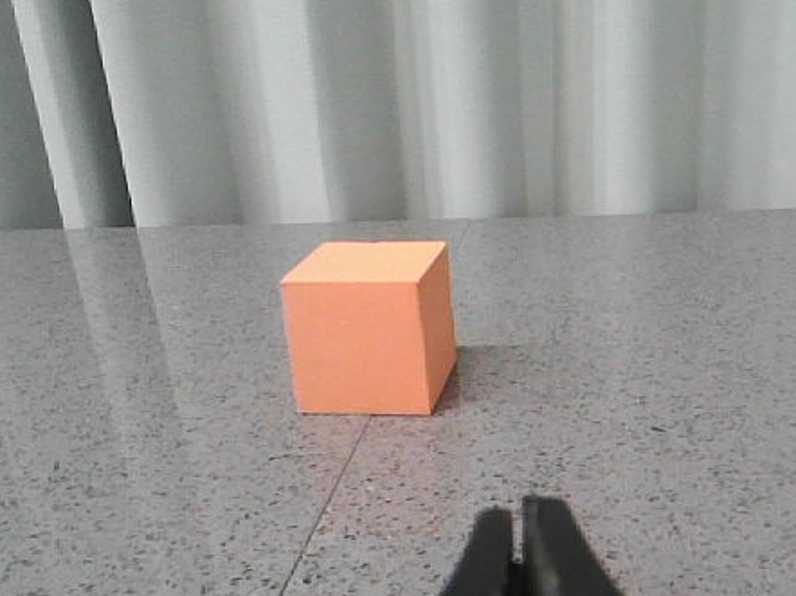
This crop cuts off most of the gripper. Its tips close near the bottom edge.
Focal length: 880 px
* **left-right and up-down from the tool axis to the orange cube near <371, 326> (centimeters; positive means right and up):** [-6.3, -6.1]
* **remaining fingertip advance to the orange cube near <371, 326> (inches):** 10.0
